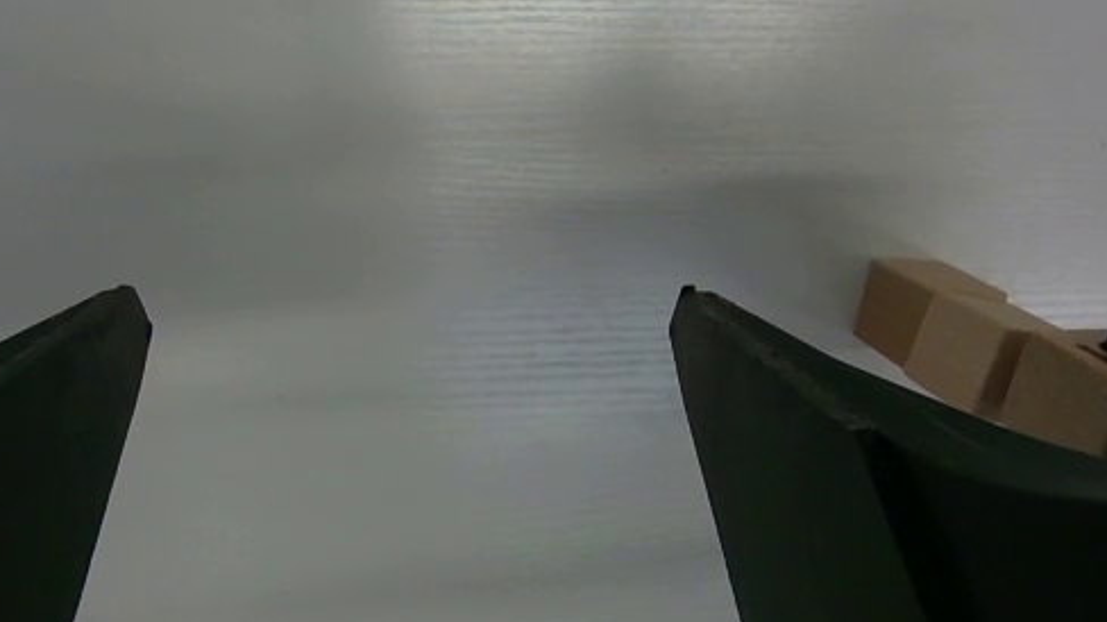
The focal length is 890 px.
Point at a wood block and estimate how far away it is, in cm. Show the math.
Pixel: (901, 287)
Edges: (856, 333), (955, 269)
Size in the image = sqrt((955 - 856)**2 + (333 - 269)**2) = 118 px
Real size ~ 3.8 cm
Distance from the camera = focal length * real size / size in the image = 890 * 3.8 / 118 = 28.7 cm
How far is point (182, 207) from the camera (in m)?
0.254
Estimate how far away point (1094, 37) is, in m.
0.297
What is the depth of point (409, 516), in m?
0.296
